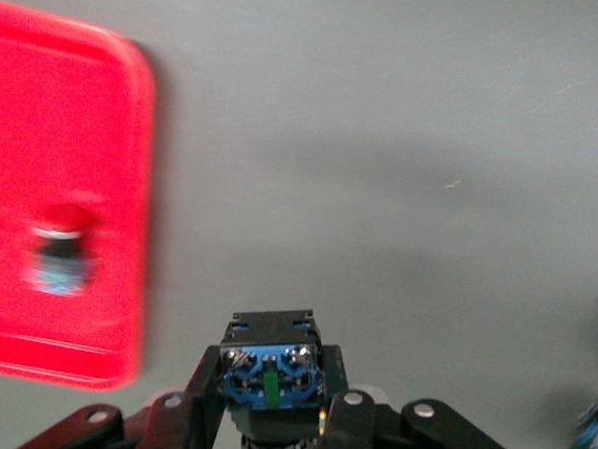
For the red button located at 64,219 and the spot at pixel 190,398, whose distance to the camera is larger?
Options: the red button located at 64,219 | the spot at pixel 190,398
the red button located at 64,219
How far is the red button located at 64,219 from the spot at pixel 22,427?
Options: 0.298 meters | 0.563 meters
0.298 meters
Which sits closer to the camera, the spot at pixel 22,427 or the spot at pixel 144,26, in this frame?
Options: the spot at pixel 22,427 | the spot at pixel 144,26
the spot at pixel 144,26
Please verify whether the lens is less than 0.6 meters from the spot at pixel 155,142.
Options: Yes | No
Yes
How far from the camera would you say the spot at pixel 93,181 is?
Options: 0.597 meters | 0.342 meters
0.342 meters
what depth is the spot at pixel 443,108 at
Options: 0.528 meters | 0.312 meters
0.312 meters
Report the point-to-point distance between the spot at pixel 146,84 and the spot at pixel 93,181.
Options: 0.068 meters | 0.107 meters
0.107 meters
